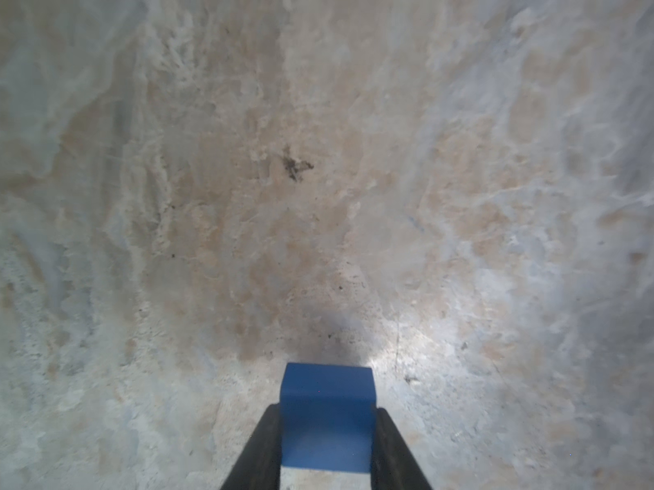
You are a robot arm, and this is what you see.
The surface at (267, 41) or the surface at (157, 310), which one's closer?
The surface at (267, 41) is the nearer one.
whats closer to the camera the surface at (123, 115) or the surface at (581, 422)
The surface at (123, 115) is closest.
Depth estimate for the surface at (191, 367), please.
Estimated at 4.5 in.
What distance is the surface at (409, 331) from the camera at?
The surface at (409, 331) sits about 4.2 in away.
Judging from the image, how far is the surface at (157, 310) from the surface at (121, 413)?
It's about 2.2 in.
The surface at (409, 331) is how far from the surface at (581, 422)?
Approximately 3.3 in.
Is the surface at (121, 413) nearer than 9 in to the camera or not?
Yes.
